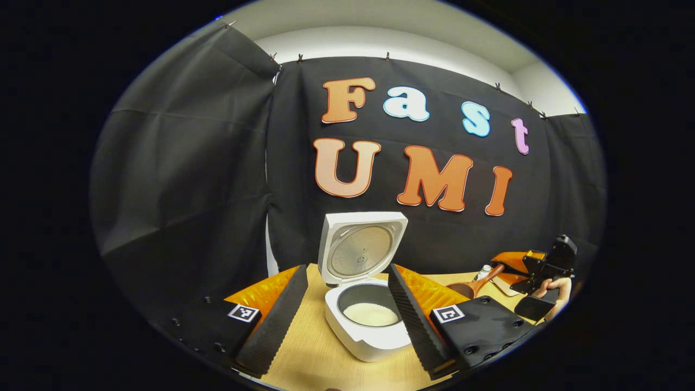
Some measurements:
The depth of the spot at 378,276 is 722mm.
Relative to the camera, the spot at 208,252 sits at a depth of 492mm.
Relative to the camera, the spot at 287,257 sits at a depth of 960mm.
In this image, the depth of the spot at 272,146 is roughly 839mm.
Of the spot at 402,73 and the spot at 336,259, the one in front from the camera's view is the spot at 336,259.
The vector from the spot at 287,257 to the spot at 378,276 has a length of 565mm.
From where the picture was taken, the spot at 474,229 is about 737mm away.
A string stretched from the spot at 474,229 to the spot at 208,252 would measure 1261mm.
